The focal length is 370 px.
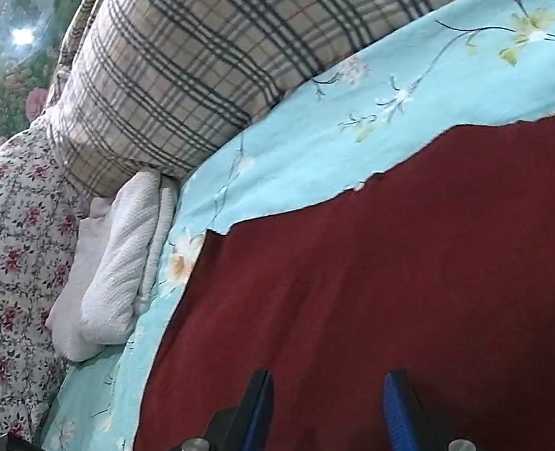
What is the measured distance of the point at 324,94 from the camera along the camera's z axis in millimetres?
420

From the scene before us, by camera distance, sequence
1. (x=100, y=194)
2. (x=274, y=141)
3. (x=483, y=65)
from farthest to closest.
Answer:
(x=100, y=194) > (x=274, y=141) > (x=483, y=65)

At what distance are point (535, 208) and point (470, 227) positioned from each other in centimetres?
3.2

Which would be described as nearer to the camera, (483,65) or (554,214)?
(554,214)

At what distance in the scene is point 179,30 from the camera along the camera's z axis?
0.435 metres

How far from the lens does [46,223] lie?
27.16 inches

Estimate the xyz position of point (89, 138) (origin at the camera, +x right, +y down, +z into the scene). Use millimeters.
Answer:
(-372, -182, 638)

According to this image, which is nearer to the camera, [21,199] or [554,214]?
[554,214]

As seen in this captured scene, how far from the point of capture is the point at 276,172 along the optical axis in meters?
0.432

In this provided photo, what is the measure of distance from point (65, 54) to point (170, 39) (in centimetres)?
47.1

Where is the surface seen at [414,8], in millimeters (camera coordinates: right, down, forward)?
(139, -251, 334)

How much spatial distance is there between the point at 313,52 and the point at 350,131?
0.141 metres

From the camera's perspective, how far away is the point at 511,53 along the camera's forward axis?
0.246 meters

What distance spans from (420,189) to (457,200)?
31mm

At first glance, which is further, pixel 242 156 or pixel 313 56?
pixel 242 156

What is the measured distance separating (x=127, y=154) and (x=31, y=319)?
0.377 m

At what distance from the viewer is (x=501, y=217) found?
14.0cm

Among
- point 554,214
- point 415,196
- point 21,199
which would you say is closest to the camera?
point 554,214

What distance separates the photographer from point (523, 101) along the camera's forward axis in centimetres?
21.9

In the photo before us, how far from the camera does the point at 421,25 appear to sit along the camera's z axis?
1.066ft

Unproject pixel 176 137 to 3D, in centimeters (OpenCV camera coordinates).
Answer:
(-16.9, -14.9, 57.8)

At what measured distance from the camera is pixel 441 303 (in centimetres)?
13.4

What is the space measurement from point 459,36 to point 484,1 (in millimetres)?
52
